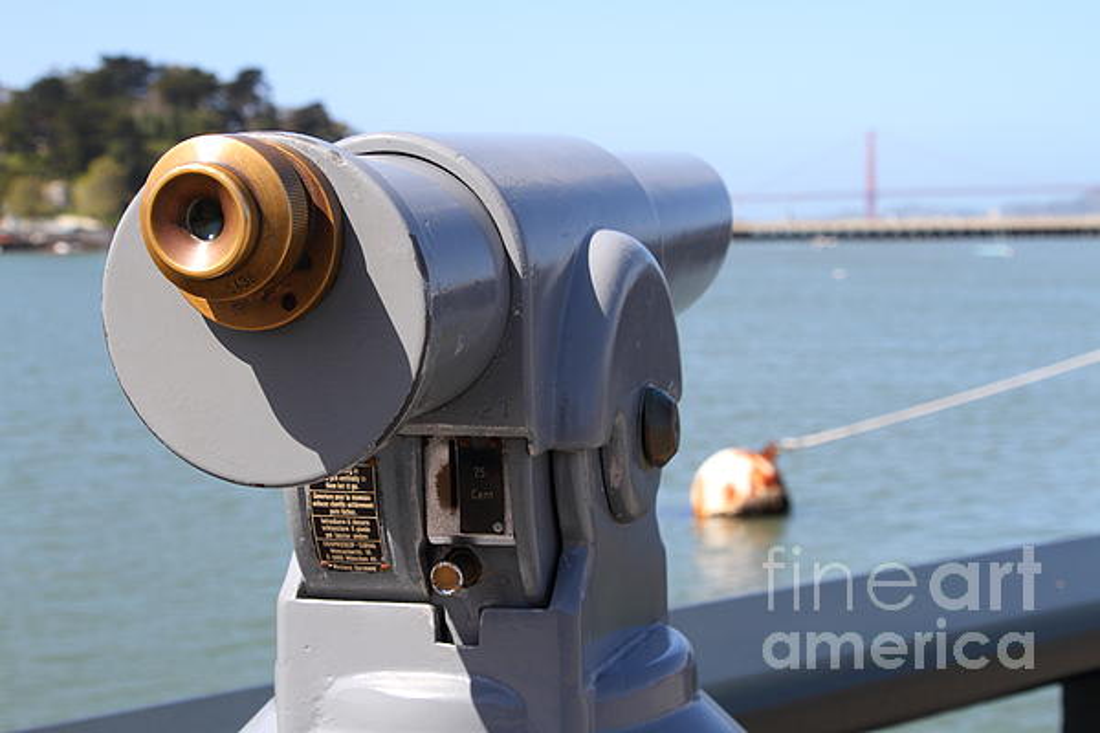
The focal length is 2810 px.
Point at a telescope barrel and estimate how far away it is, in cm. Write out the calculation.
Position in the image: (373, 288)
Edge pixels: (109, 343), (725, 211)
Size in pixels = √((725 − 109)² + (343 − 211)²) = 630 px
Real size ≈ 42.2 cm
Distance from the camera = focal length × real size / size in pixels = 2810 × 42.2 / 630 = 188.2 cm
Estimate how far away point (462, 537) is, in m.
2.026
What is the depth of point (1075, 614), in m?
2.720
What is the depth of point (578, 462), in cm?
204.6
